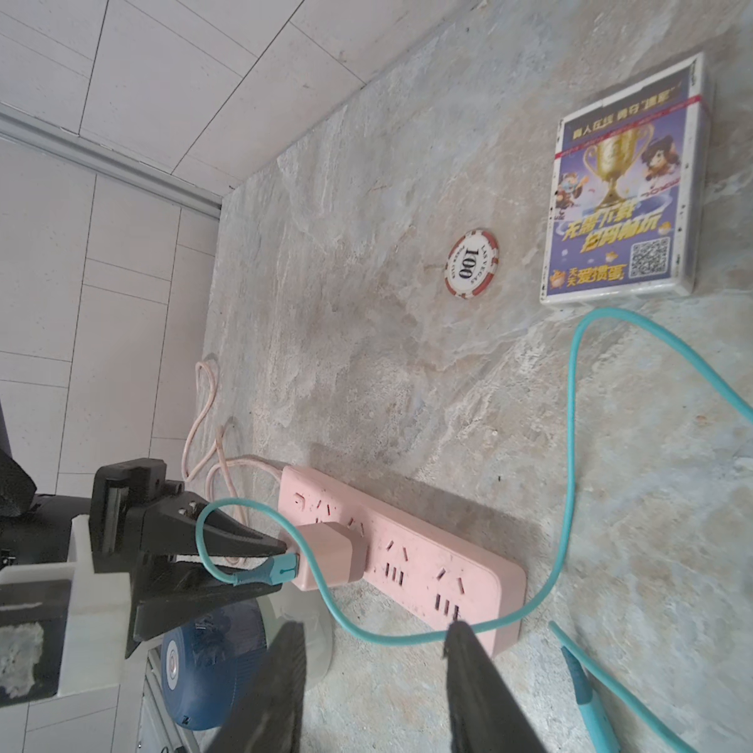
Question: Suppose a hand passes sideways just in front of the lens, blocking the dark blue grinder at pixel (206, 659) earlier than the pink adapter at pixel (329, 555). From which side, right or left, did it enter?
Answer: left

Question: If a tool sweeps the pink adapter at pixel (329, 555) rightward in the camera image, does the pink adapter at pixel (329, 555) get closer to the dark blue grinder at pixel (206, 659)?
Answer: no

